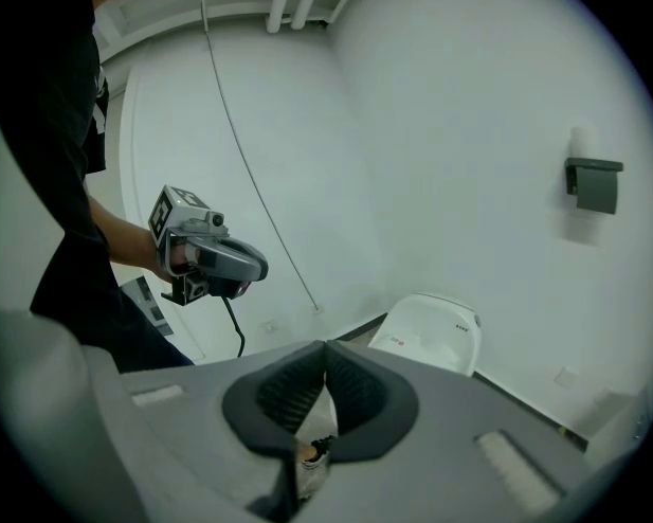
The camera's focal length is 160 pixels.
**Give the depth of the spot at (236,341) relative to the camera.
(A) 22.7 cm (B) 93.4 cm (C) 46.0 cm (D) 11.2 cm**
B

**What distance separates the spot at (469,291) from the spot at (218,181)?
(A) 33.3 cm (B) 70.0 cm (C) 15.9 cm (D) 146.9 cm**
D

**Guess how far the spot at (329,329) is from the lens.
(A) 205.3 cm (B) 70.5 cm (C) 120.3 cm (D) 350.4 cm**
C

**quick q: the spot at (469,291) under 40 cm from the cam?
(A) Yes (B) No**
B

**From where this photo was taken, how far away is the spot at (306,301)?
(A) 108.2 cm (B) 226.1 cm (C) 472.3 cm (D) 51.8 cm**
A

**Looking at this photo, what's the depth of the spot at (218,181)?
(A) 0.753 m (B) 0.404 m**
A

